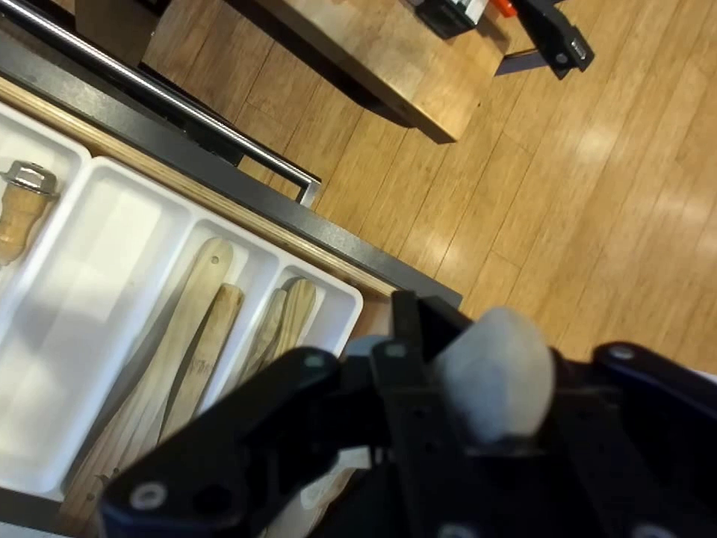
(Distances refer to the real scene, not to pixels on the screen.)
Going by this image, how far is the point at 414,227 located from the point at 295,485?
1.413 m

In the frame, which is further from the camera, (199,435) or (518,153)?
(518,153)

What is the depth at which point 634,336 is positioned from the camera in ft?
6.469

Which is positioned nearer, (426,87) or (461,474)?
(461,474)

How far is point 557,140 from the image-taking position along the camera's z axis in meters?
1.696

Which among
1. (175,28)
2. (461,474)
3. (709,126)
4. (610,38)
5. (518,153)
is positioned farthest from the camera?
(709,126)

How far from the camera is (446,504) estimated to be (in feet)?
0.246

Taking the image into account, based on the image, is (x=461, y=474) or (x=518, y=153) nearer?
(x=461, y=474)

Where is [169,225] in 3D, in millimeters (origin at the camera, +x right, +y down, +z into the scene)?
(-176, -41, 497)

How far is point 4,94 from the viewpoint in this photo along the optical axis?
1.220 ft

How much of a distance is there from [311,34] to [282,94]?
91.2cm

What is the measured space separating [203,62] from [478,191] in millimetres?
825

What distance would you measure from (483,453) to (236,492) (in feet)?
0.144

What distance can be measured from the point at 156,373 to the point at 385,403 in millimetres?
438

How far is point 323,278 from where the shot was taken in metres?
0.535

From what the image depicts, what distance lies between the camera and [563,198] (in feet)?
5.703

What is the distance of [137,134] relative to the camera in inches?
15.23

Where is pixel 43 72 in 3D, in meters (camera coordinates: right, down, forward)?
(-0.212, -0.132, 0.354)

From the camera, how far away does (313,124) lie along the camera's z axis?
4.357 feet

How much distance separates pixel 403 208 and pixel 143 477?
4.663 ft

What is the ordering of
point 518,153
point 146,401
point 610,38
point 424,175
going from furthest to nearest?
point 610,38
point 518,153
point 424,175
point 146,401

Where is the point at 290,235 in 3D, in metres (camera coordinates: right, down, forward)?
(-0.058, -0.029, 0.466)

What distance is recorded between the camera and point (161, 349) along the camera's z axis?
0.493 m
